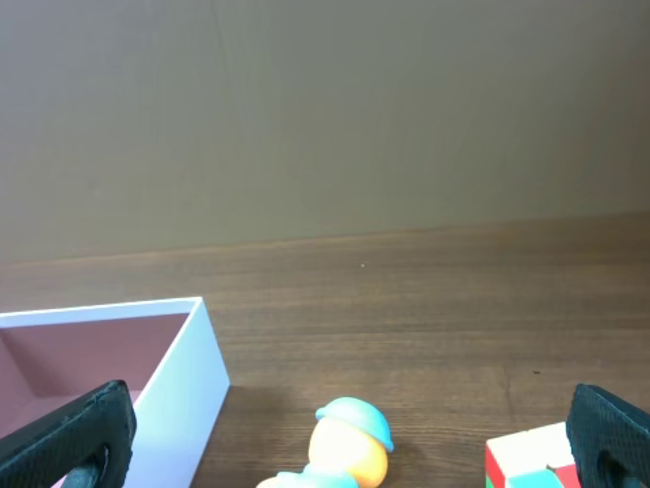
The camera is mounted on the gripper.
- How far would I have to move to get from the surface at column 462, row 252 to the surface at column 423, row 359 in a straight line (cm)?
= 20
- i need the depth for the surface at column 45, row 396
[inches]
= 16
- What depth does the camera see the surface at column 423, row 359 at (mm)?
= 379
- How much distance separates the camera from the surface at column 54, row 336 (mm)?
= 372
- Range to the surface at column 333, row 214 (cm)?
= 64
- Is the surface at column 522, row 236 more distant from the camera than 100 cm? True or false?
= false
